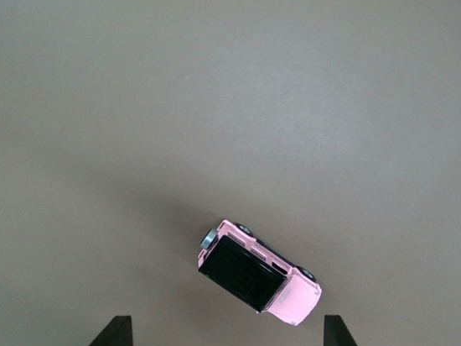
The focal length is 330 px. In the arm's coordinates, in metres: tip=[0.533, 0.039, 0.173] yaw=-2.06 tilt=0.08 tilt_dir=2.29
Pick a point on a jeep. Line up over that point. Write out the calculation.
Jeep: pixel (260, 272)
Going straight down, the gripper lands at: (241, 244)
Gap right in the image ≈ 0.017 m
Gap up in the image ≈ -0.025 m
Image right, in the arm's axes = (cos(yaw), sin(yaw)) = (cos(-2.06), sin(-2.06)) = (-0.470, -0.883)
Image up, in the arm's axes = (-sin(yaw), cos(yaw)) = (0.883, -0.470)
Move = gap right * image right + gap up * image up = 0.017 * (-0.470, -0.883) + (-0.025) * (0.883, -0.470) = (-0.030, -0.003) m
Goal = tip + move = (0.533, 0.039) + (-0.030, -0.003) = (0.503, 0.036) m
Length of the move = sqrt((-0.030)^2 + (-0.003)^2) = 0.030 m
Lined up already (within 0.02 m)? 0.030 >= 0.02, so no
